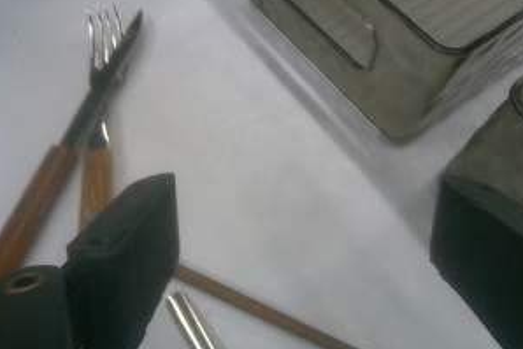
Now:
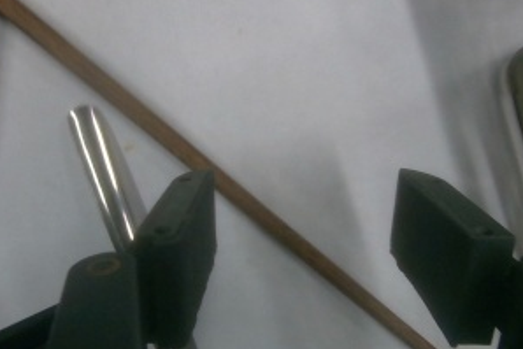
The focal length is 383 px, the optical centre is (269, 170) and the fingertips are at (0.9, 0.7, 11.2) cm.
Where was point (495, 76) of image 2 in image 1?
[432, 190]
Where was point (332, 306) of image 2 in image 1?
out of view
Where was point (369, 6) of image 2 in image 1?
[335, 177]
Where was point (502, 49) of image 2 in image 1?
[430, 175]
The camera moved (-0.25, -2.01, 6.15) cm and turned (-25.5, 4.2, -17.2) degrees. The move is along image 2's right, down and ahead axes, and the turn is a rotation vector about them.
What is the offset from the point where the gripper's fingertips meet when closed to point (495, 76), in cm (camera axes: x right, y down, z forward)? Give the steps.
Same point in image 1: (432, 190)
Lens distortion: small
Corrected for the turn = (432, 190) rotated by (25.5, -4.2, 17.2) degrees = (420, 63)
Shift in x = 420 − 495 = -75 px
Pixels from centre = 420 − 269 = 151 px
Depth = (focal length × move right − pixels from centre × move ahead) ÷ shift = (383 × (-0.25) − 151 × 6.15) ÷ (-75) = (-95.75 − 928.65) ÷ (-75) = -1024.4 ÷ (-75) = 13.7 cm
Right of the camera = (x − centre x) × depth ÷ focal length = (495 − 269) × 13.7 ÷ 383 = 8.1 cm
Down from the camera = (y − centre y) × depth ÷ focal length = (76 − 170) × 13.7 ÷ 383 = -3.4 cm
Offset = (right, down, depth) − fingertips = (8.1, -3.4, 13.7) − (0.9, 0.7, 11.2) = (7.2, -4.1, 2.5) cm
Would closing now pinch that exact spot? no
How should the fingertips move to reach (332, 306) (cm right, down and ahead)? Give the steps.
Same point in image 1: out of view, so can't triangulate
Depth by eye ≈ 13.0 cm
Right of the camera = (x − centre x) × depth ÷ focal length = (332 − 269) × 13.0 ÷ 383 = 2.1 cm
Down from the camera = (y − centre y) × depth ÷ focal length = (306 − 170) × 13.0 ÷ 383 = 4.6 cm
Offset = (right, down, depth) − fingertips = (2.1, 4.6, 13.0) − (0.9, 0.7, 11.2) = (1.2, 3.9, 1.8) cm
Would closing now pinch that exact spot? no
